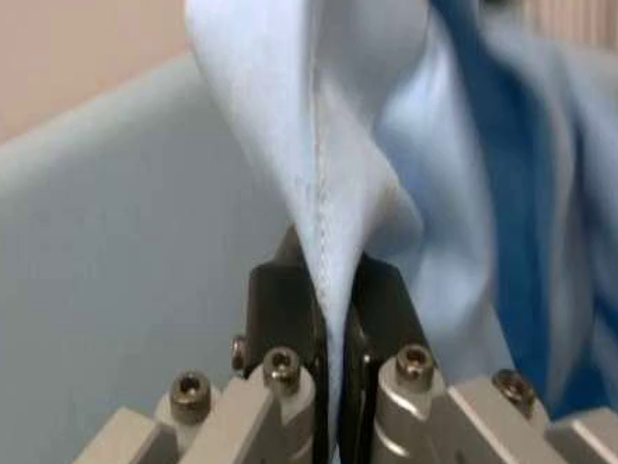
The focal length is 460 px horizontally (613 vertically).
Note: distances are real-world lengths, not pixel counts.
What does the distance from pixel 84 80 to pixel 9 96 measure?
0.341ft

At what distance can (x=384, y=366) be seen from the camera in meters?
0.096

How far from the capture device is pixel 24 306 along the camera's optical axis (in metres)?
0.514

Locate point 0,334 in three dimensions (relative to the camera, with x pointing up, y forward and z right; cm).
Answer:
(-9.0, 49.9, -36.1)

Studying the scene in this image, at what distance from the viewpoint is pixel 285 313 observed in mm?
107

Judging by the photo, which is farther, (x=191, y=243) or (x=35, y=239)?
(x=191, y=243)

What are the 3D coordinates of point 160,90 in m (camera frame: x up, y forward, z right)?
(0.147, 0.623, -0.207)

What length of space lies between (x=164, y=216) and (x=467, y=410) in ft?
1.945

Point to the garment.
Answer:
[318,104]

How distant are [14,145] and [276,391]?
1.947 ft

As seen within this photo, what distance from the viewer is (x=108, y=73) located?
68.1cm

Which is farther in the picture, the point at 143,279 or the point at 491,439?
the point at 143,279

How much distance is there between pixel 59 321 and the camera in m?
0.539

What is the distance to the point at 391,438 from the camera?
93 mm

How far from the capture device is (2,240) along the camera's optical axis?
0.500 meters

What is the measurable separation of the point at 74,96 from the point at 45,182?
0.162 meters

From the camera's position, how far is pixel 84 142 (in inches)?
21.96

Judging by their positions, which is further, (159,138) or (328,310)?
(159,138)
